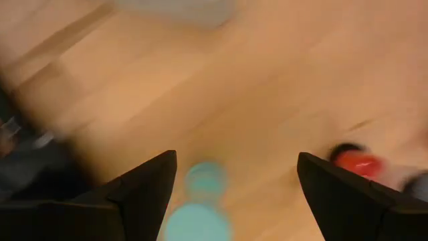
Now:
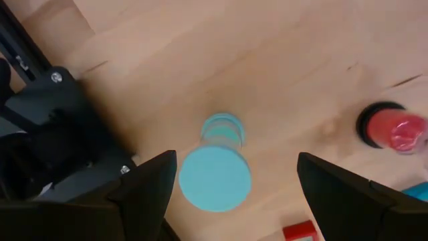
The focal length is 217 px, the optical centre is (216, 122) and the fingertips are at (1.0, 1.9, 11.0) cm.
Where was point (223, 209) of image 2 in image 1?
out of view
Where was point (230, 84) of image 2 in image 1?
[210, 135]
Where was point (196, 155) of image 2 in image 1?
[180, 213]
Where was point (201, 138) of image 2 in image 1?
[186, 189]
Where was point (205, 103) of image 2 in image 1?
[189, 152]
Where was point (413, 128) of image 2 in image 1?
[371, 168]
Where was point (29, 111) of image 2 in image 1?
[14, 174]
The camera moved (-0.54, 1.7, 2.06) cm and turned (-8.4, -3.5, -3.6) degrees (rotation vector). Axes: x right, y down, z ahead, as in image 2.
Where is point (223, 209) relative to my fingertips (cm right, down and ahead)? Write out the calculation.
Match in image 1: out of view, so can't triangulate
Depth ≈ 13.4 cm
Right of the camera = (x - centre x) × depth / focal length = (223 - 216) × 13.4 / 217 = 0.4 cm
Down from the camera = (y - centre y) × depth / focal length = (209 - 122) × 13.4 / 217 = 5.4 cm
Offset = (right, down, depth) - fingertips = (0.4, 5.4, 13.4) - (1.0, 1.9, 11.0) = (-0.6, 3.5, 2.4) cm
Between the fingers? no
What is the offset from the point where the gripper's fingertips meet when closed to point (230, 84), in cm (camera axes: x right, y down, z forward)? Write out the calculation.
Match in image 1: (210, 135)
Lens distortion: small
With the camera's turn undone = (210, 135) rotated by (8.4, 3.5, 3.6) degrees = (223, 103)
Disparity in y = 103 - 84 = 19 px
Pixels from centre = 103 - 122 = -19 px
Depth = (focal length × move down - pixels from centre × move ahead) / disparity = (217 × 1.7 - (-19) × 2.06) / 19 = (368.9 - (-39.14)) / 19 = 408.04 / 19 = 21.5 cm
Right of the camera = (x - centre x) × depth / focal length = (230 - 216) × 21.5 / 217 = 1.4 cm
Down from the camera = (y - centre y) × depth / focal length = (84 - 122) × 21.5 / 217 = -3.8 cm
Offset = (right, down, depth) - fingertips = (1.4, -3.8, 21.5) - (1.0, 1.9, 11.0) = (0.4, -5.7, 10.5) cm
Between the fingers? no
